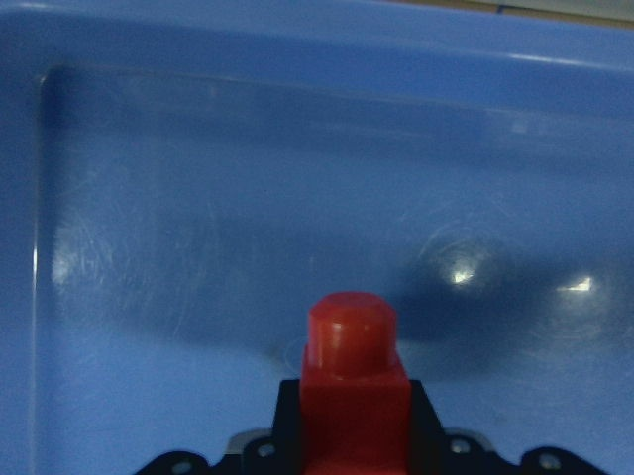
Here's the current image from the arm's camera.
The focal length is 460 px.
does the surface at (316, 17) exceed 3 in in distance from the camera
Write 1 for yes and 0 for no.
1
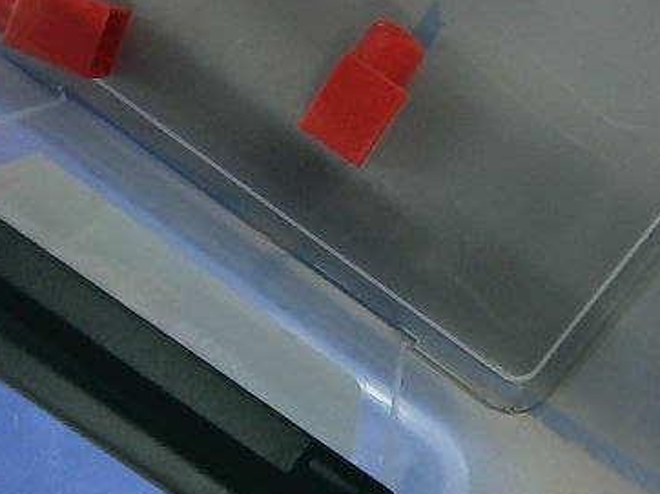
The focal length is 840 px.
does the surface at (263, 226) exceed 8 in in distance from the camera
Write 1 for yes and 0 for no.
1
